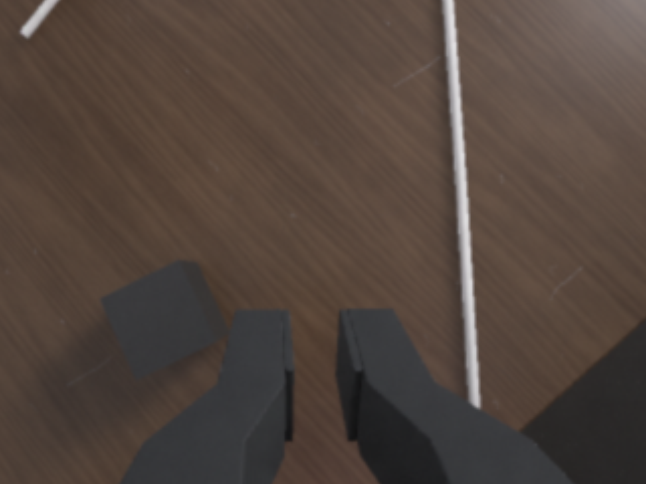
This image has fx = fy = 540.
I'd like the distance from the camera to the cube seen at (164, 317).
Options: 0.24 meters | 0.49 meters | 1.00 meters
0.24 meters
Find the depth of the spot at (481, 353).
Options: 0.71 meters | 0.28 meters | 0.45 meters
0.28 meters
Could you estimate how far the spot at (190, 279) is from the camera?
Options: 0.25 meters | 0.16 meters
0.25 meters
i need the depth for the spot at (332, 253)
Options: 0.88 meters | 0.50 meters | 0.28 meters | 1.56 meters
0.28 meters
